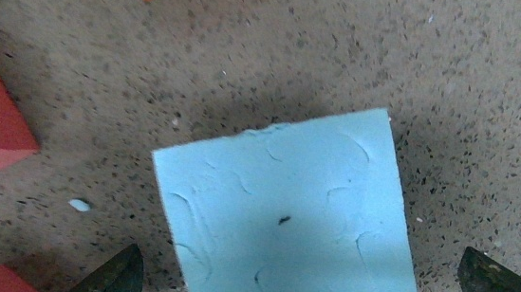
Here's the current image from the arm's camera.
[request] Compute the displacement from the fingertips to the blue block in the end-effector frame.
[reply] left: 0.4 cm, up: 1.1 cm and back: 0.5 cm
